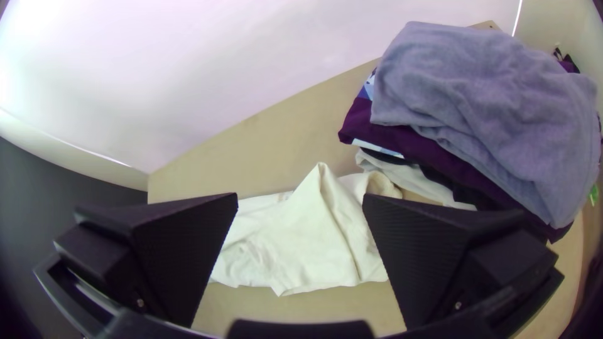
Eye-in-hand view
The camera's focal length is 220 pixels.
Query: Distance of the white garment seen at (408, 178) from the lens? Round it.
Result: Roughly 25cm
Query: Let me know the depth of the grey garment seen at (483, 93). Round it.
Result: Roughly 15cm
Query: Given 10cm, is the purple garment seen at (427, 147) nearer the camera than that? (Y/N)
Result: N
